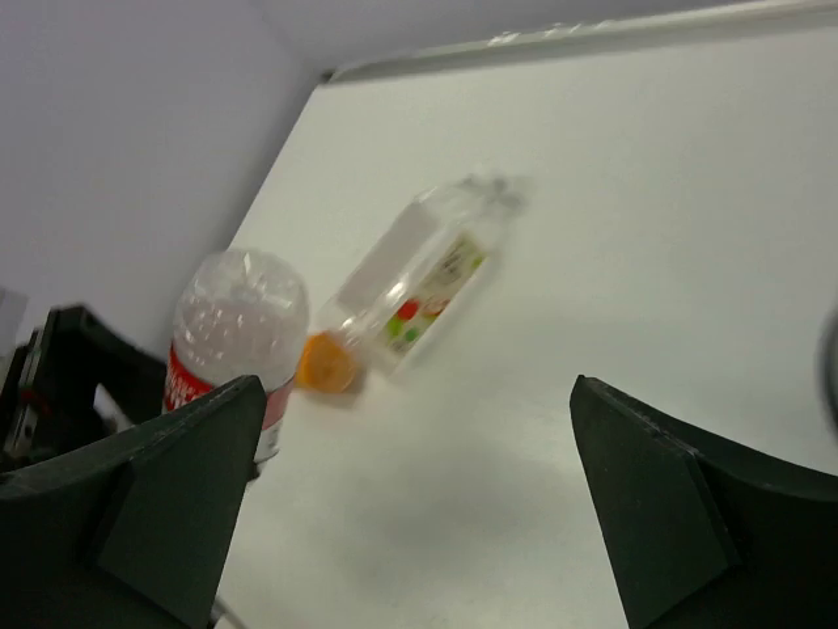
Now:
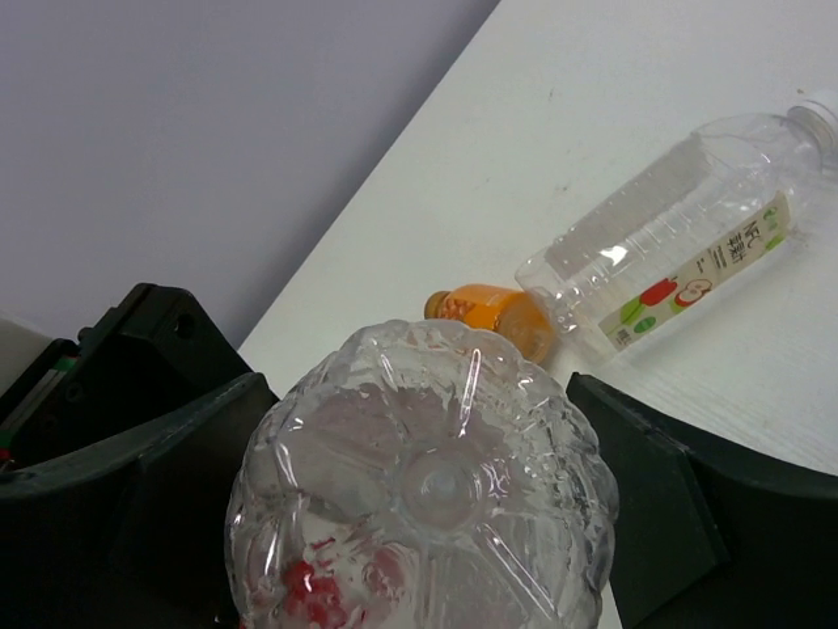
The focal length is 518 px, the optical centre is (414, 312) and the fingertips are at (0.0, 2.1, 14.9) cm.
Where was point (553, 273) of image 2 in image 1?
[340, 312]
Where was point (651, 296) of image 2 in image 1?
[405, 313]
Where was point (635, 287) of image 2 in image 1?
[391, 308]
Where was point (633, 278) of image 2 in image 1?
[388, 302]
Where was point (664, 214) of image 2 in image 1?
[401, 255]
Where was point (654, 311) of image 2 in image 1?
[412, 323]
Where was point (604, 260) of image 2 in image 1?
[369, 294]
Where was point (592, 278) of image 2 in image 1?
[363, 308]
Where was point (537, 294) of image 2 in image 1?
[332, 332]
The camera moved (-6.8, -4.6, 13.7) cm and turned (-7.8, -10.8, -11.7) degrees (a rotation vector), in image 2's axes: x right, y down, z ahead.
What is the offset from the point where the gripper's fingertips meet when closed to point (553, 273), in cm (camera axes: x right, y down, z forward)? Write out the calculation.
Match in image 1: (340, 312)
Lens distortion: small
Corrected for the turn = (340, 312) rotated by (7.8, 10.8, 11.7) degrees = (446, 237)
Parallax in x = 446 - 553 = -107 px
Pixels from centre = 446 - 414 = 32 px
Depth = (focal length · move right - pixels from centre · move ahead) / parallax = (518 · (-6.8) - 32 · 13.7) / (-107) = (-3522.4 - 438.4) / (-107) = -3960.8 / (-107) = 37.0 cm
Right of the camera = (x - centre x) · depth / focal length = (553 - 414) · 37.0 / 518 = 9.9 cm
Down from the camera = (y - centre y) · depth / focal length = (273 - 312) · 37.0 / 518 = -2.8 cm
Offset = (right, down, depth) - fingertips = (9.9, -2.8, 37.0) - (0.0, 2.1, 14.9) = (9.9, -4.9, 22.1) cm
Between the fingers? no
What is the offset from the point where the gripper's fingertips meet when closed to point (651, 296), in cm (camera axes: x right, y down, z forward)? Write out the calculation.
Match in image 1: (405, 313)
Lens distortion: small
Corrected for the turn = (405, 313) rotated by (7.8, 10.8, 11.7) degrees = (511, 250)
Parallax in x = 511 - 651 = -140 px
Pixels from centre = 511 - 414 = 97 px
Depth = (focal length · move right - pixels from centre · move ahead) / parallax = (518 · (-6.8) - 97 · 13.7) / (-140) = (-3522.4 - 1328.9) / (-140) = -4851.3 / (-140) = 34.7 cm
Right of the camera ≈ 16.0 cm
Down from the camera ≈ -1.0 cm
Offset = (right, down, depth) - fingertips = (16.0, -1.0, 34.7) - (0.0, 2.1, 14.9) = (16.0, -3.1, 19.8) cm
Between the fingers? no
